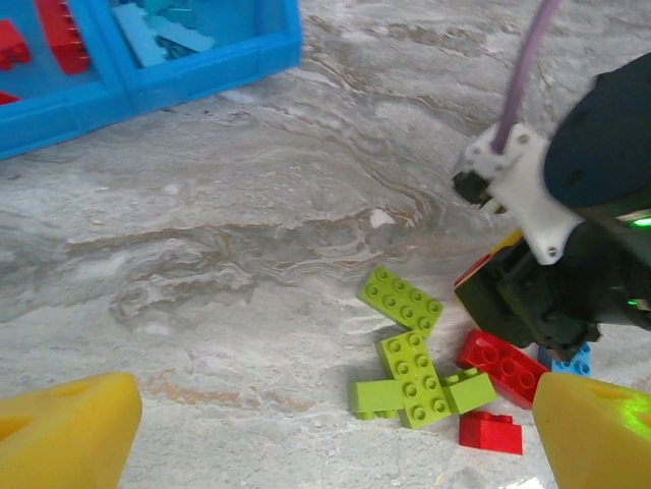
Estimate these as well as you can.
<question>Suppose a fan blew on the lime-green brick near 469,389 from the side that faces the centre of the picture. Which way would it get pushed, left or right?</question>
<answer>right</answer>
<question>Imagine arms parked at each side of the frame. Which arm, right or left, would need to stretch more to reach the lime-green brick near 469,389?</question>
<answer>left</answer>
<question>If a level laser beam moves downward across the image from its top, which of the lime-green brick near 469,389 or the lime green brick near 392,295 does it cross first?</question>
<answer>the lime green brick</answer>
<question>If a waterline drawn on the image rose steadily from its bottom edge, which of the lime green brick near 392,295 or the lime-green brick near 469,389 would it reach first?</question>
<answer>the lime-green brick</answer>
